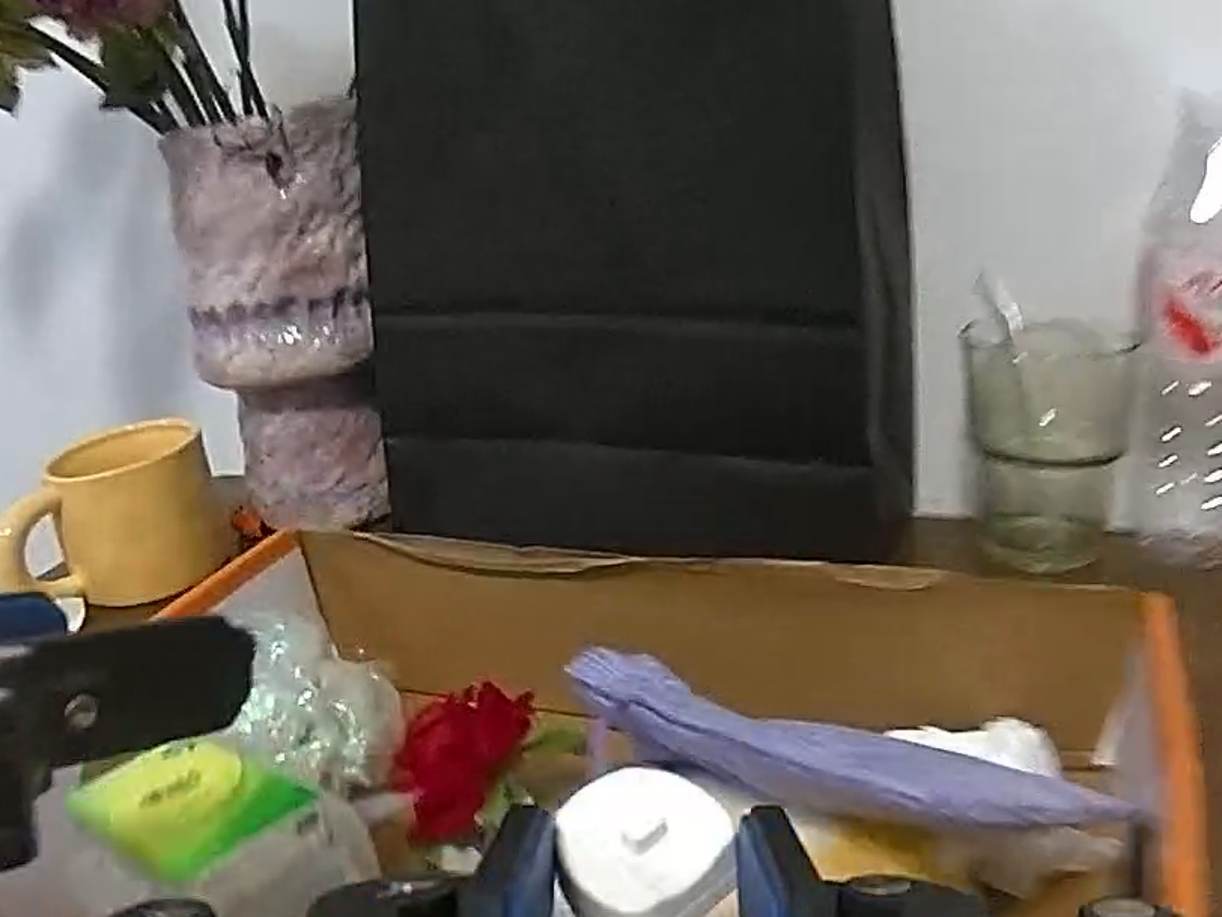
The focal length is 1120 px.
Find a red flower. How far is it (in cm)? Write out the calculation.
Location: (462, 744)
Edge pixels: (414, 822), (496, 684)
Size in pixels = √((496 − 414)² + (822 − 684)²) = 161 px
Actual size ≈ 5.1 cm
Distance from the camera = focal length × actual size ÷ size in pixels = 1120 × 5.1 ÷ 161 = 35.5 cm
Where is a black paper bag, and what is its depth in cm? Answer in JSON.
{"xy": [629, 133], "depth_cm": 45.9}
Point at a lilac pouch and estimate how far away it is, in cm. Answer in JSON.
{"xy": [805, 764], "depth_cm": 26.3}
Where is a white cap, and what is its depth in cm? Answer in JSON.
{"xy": [646, 839], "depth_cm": 14.8}
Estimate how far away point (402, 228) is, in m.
0.519
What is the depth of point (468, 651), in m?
0.433
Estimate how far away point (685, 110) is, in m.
0.444
